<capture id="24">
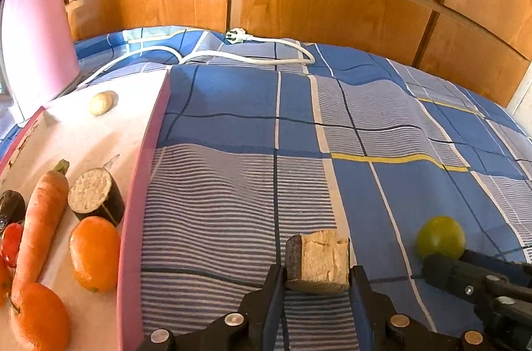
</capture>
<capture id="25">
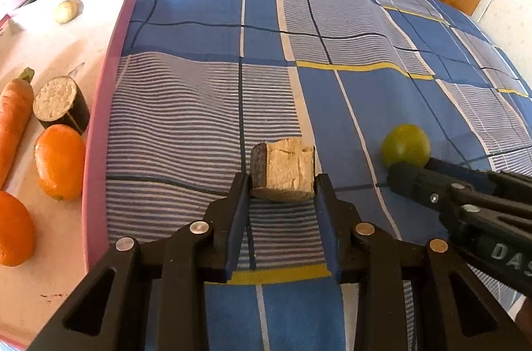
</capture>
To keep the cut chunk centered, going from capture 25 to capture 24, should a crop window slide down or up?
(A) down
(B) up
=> A
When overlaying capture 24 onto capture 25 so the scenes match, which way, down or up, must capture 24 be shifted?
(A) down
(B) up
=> B
